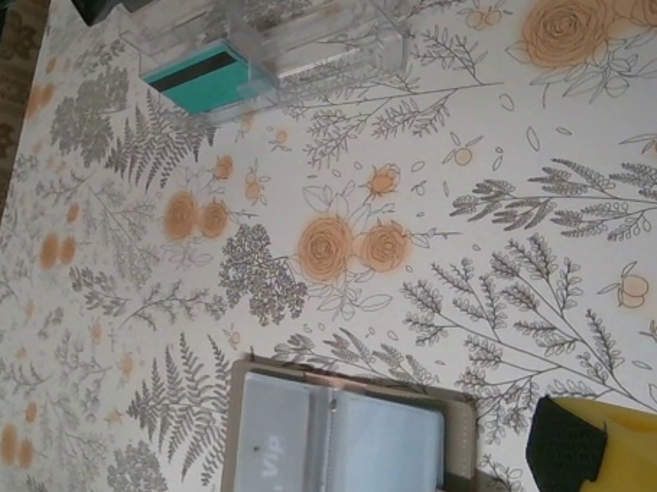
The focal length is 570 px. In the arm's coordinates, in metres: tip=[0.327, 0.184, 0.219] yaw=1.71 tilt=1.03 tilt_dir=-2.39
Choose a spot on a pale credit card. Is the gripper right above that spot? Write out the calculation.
Pale credit card: at (280, 473)
Where the gripper would land: (594, 409)
Error right in the image ~ -0.166 m
Error up in the image ~ -0.031 m
Image right, in the arm's axes = (cos(yaw), sin(yaw)) = (cos(1.71), sin(1.71)) = (-0.139, 0.990)
Image up, in the arm's axes = (-sin(yaw), cos(yaw)) = (-0.990, -0.139)
Move = error right * image right + error up * image up = -0.166 * (-0.139, 0.990) + (-0.031) * (-0.990, -0.139) = (0.054, -0.160) m
Target = tip + move = (0.327, 0.184) + (0.054, -0.160) = (0.381, 0.024) m
Distance to move = sqrt(0.054**2 + (-0.160)**2) = 0.169 m
Lined up (within 0.02 m)? 0.169 >= 0.02, so no
